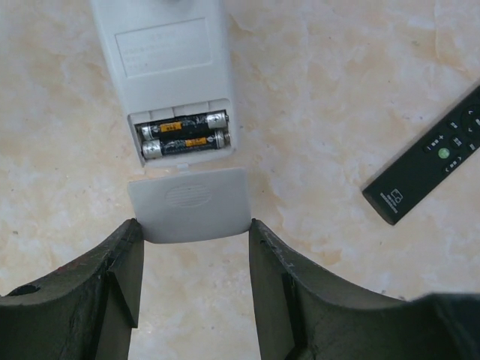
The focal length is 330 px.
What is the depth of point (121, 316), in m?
0.097
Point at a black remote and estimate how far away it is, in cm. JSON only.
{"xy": [442, 150], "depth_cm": 27.1}
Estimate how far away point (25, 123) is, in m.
0.277
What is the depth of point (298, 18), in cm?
28.2
